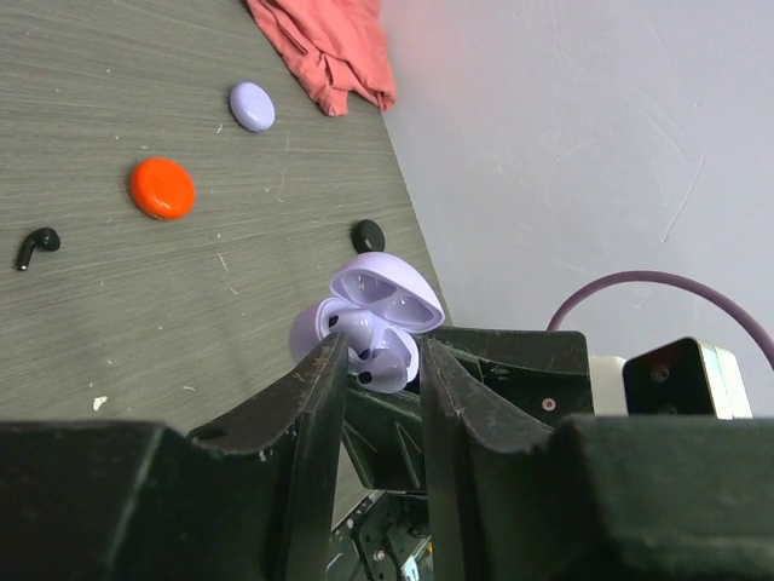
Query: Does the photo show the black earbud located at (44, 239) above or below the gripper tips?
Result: above
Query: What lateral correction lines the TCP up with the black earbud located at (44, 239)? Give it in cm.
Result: 21.5 centimetres left
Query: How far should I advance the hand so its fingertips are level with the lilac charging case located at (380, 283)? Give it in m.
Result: 0.021 metres
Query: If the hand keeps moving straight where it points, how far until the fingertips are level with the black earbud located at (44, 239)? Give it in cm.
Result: 13.2 centimetres
